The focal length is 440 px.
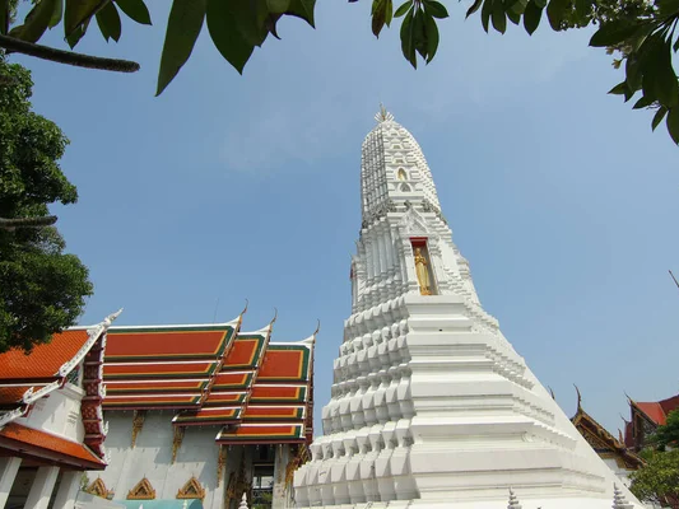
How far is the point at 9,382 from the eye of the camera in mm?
10796

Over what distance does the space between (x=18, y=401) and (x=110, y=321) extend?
3.36 metres

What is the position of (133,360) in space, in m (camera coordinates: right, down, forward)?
(-10.47, 5.40, 22.05)

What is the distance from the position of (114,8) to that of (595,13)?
360 centimetres

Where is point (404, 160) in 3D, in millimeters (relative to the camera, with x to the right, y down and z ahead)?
(2613, -3753, 17487)

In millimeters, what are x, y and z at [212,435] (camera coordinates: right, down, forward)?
(-5833, 8326, 19945)

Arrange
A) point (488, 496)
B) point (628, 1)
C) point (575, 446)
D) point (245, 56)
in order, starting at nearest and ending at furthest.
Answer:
point (245, 56)
point (628, 1)
point (488, 496)
point (575, 446)

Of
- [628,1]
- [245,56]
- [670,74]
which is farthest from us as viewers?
[628,1]

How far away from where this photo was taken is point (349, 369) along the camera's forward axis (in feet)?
41.1

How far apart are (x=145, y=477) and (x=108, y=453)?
6.77ft

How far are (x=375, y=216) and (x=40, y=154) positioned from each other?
10.8m

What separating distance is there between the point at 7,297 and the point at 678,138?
10061 mm

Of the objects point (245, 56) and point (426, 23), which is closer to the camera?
point (245, 56)

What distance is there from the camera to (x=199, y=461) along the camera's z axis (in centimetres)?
1927

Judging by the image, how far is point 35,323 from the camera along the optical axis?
27.5 ft

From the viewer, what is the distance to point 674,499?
19.4 meters

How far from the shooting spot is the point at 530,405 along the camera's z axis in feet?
38.0

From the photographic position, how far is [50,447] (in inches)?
397

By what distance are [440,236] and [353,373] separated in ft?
19.8

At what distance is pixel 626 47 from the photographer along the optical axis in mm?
2462

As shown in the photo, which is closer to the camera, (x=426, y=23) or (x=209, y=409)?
(x=426, y=23)

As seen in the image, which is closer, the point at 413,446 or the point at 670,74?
the point at 670,74

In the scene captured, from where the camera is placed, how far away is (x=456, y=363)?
35.3 feet
